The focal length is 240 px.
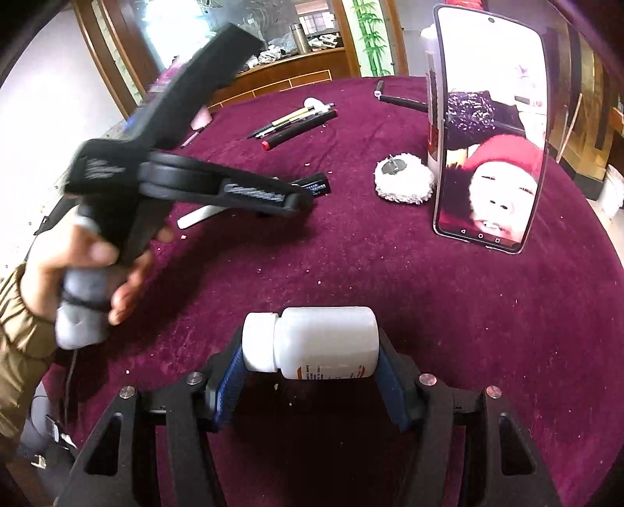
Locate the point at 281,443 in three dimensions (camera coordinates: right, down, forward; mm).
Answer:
(-15, 96, 107)

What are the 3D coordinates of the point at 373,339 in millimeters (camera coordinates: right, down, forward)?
(28, 29, 96)

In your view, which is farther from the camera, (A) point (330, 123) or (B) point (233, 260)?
(A) point (330, 123)

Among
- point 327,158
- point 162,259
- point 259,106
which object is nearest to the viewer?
point 162,259

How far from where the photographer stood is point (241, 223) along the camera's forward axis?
228 mm

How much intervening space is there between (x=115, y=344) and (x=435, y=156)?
35.4cm

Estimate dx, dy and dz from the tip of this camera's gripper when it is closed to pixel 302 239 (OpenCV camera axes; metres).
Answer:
(-0.006, -0.061, 0.063)

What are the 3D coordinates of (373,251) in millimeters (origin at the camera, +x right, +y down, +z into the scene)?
(47, -13, 167)

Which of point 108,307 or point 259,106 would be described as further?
point 259,106

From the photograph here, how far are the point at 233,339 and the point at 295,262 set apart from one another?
0.293 feet

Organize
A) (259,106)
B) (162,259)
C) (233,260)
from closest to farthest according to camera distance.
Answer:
(233,260) < (162,259) < (259,106)

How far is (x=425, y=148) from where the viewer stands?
0.23 metres

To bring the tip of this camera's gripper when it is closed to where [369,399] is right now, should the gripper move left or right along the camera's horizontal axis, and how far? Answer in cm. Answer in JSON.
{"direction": "right", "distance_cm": 3.2}

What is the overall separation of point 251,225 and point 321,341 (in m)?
0.15

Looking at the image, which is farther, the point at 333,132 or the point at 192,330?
the point at 333,132

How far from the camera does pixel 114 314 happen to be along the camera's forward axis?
0.379 ft

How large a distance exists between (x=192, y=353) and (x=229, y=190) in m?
0.12

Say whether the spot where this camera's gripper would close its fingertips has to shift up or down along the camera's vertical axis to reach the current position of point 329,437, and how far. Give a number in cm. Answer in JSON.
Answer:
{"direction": "down", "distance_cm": 5.3}

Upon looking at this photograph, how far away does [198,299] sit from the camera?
0.603ft

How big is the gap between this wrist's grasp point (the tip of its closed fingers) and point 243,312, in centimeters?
6.1

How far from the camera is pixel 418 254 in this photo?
156 millimetres

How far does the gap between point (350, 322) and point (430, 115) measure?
6.90 inches

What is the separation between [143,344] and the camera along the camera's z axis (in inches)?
6.74

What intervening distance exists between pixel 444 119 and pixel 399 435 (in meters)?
0.18

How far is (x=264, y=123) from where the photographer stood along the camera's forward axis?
41.2 centimetres

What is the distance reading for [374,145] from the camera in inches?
10.13

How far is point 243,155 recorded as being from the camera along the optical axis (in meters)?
0.33
